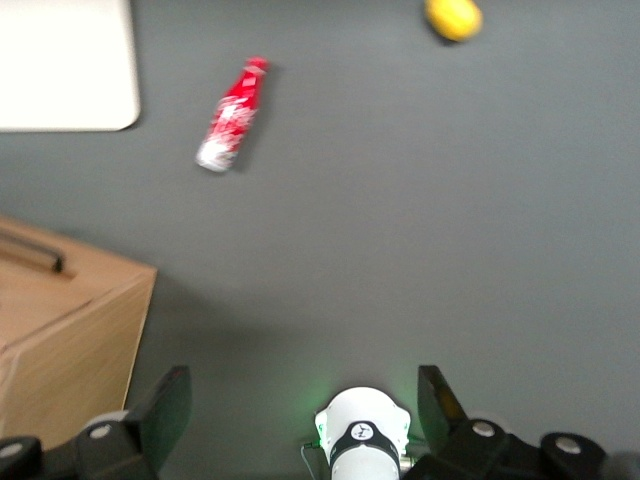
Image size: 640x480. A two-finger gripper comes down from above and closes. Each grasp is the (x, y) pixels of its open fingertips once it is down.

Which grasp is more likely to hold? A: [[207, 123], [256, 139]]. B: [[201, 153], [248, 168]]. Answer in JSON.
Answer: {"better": "A", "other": "off_balance"}

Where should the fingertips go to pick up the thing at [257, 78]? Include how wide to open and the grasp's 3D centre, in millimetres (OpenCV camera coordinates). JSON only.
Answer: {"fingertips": [[219, 105], [257, 125]], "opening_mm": 72, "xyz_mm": [-144, -209, 643]}

